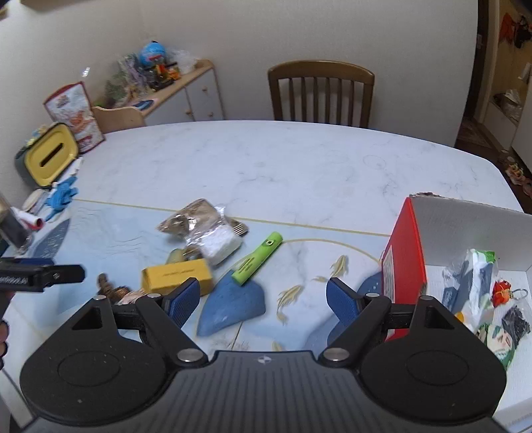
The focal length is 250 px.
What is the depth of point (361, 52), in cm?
84.8
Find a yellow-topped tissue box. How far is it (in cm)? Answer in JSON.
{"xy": [163, 278], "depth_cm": 24.4}
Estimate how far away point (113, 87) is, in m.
0.747
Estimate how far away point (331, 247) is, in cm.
30.8
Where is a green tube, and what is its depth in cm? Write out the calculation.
Pixel: (257, 257)
Edge pixels: (235, 281), (279, 233)
Apparent size = sqrt((279 - 235)^2 + (281 - 233)^2) = 65 px
Physical size: about 8.1 cm
Distance from the camera = focal length * physical size / apparent size = 250 * 8.1 / 65 = 31.2 cm
